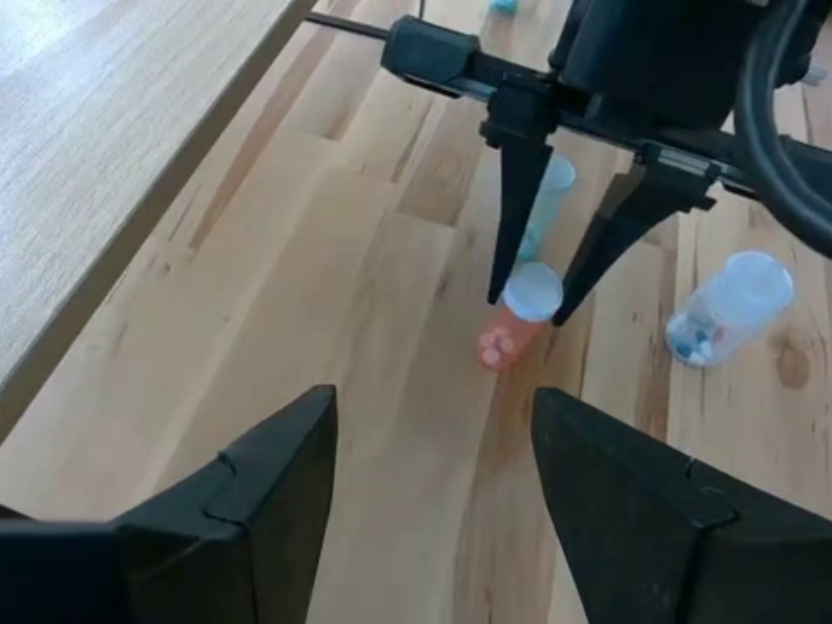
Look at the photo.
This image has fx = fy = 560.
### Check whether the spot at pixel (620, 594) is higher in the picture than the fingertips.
no

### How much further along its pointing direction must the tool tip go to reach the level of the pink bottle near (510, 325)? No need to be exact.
15 centimetres

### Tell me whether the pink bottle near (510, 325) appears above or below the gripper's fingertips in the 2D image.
above

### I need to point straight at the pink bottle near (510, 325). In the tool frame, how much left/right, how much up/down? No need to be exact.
4 centimetres to the right and 4 centimetres down

